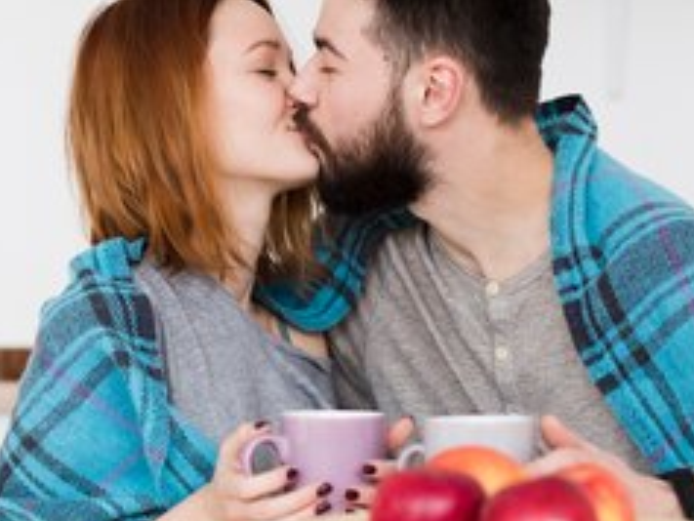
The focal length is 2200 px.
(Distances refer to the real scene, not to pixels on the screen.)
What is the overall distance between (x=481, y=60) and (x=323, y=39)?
0.17 meters

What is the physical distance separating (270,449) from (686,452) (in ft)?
1.64

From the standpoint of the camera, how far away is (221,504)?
5.96 feet

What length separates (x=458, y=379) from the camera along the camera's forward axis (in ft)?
7.51

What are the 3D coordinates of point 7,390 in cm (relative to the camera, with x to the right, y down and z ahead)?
(-46, 18, 302)

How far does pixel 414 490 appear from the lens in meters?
1.42

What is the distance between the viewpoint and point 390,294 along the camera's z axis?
235cm

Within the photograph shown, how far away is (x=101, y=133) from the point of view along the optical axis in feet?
7.43

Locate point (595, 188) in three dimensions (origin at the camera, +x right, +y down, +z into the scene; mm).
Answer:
(246, -71, 2185)

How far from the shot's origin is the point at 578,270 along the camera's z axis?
2138 mm

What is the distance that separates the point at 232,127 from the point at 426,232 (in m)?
0.25

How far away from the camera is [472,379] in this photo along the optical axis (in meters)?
2.28

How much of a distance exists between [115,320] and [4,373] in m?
1.10

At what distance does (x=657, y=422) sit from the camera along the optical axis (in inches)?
83.3

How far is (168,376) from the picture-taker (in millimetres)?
2164

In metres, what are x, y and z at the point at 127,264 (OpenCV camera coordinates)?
(-0.22, 0.00, 2.17)

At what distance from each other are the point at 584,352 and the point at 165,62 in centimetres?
52

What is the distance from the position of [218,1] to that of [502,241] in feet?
1.29
